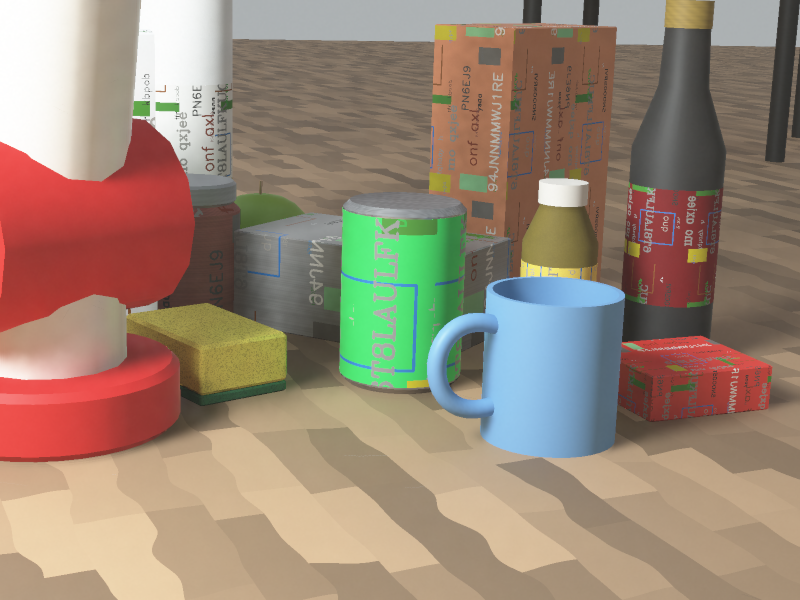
Q: How far off is the box at <520, 120> from whoever took this picture in millimeters?
A: 948
Q: Let me know the depth of the can at <399, 287>. Use millimeters.
A: 770
Q: Guess how far pixel <91, 157> is from the lens. Use millimeters.
A: 658
Q: Depth of the bottle at <675, 189> from the viewer in millimeters?
A: 837
